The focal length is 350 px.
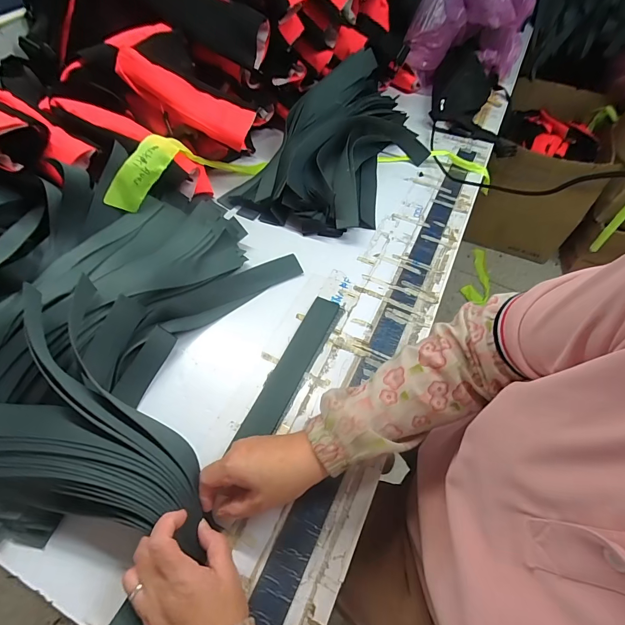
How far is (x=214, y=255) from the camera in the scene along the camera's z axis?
54.2 centimetres

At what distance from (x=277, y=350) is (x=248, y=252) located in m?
0.191

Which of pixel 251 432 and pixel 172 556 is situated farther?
pixel 251 432

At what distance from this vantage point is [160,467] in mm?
347

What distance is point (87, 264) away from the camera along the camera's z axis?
0.494 m

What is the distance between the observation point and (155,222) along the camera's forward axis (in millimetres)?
566

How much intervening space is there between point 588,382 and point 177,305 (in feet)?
1.509

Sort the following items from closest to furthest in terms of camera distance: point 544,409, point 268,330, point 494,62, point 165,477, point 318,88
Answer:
point 544,409, point 165,477, point 268,330, point 318,88, point 494,62

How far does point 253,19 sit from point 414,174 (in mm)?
405

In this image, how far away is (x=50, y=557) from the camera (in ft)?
1.160

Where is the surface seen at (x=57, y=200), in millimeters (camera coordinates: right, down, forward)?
(-376, -165, 515)

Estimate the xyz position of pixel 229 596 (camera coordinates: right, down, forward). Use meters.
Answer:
(-0.072, 0.244, 0.302)

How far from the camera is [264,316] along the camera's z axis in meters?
0.534

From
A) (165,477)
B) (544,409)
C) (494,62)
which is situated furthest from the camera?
(494,62)

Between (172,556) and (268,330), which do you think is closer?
(172,556)

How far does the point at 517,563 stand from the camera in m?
0.236

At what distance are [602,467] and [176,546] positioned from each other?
0.316m

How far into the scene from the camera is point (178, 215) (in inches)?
23.12

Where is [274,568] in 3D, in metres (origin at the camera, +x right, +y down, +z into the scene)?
(-0.039, 0.263, 0.360)

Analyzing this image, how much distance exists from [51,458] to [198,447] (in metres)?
0.146

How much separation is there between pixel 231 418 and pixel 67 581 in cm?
21.9

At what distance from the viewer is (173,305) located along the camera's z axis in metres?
0.498

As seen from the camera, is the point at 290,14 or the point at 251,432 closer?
the point at 251,432
